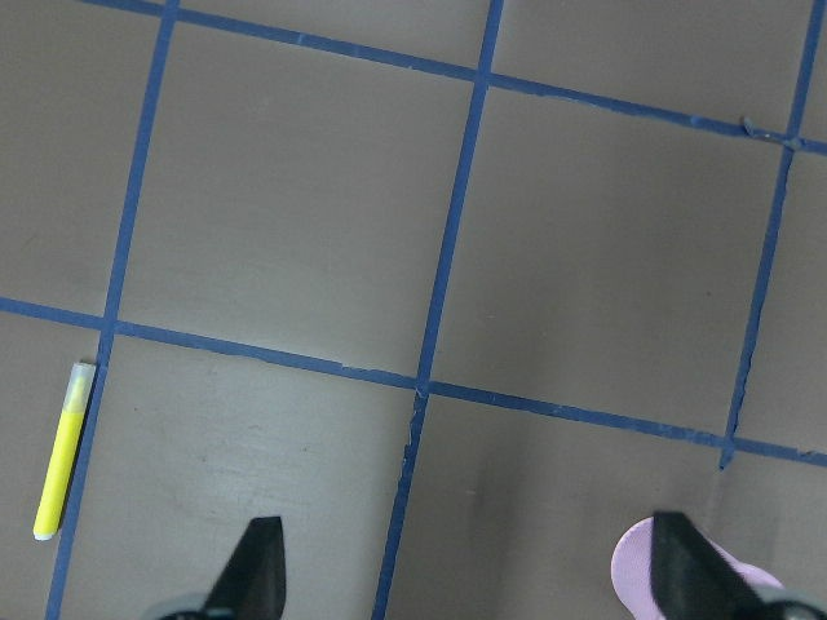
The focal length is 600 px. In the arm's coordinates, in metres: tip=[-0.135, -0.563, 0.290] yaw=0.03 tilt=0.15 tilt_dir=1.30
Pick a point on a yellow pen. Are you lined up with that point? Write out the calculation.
Yellow pen: at (70, 425)
Spot straight below the gripper: (420, 399)
Error right in the picture ≈ -0.258 m
Error up in the picture ≈ -0.011 m
Picture right, in the arm's axes = (cos(yaw), sin(yaw)) = (cos(0.03), sin(0.03)) = (1.000, 0.030)
Picture up, in the arm's axes = (-sin(yaw), cos(yaw)) = (-0.030, 1.000)
Move = error right × picture right + error up × picture up = -0.258 × (1.000, 0.030) + (-0.011) × (-0.030, 1.000) = (-0.258, -0.019) m
Goal = tip + move = (-0.135, -0.563) + (-0.258, -0.019) = (-0.393, -0.582) m
Length of the move = √((-0.258)² + (-0.019)²) = 0.259 m
Lined up (within 0.02 m)? 0.259 ≥ 0.02, so no
